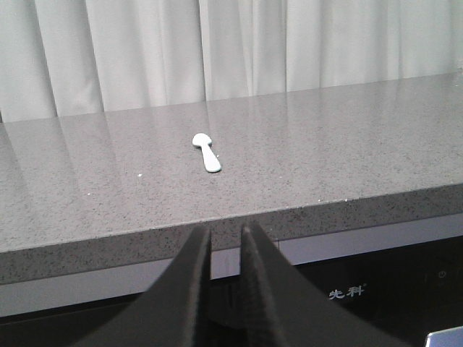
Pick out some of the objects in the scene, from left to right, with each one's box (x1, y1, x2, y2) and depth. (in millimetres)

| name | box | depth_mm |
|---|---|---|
| white curtain | [0, 0, 463, 121] | 911 |
| white plastic spoon | [192, 133, 221, 173] | 530 |

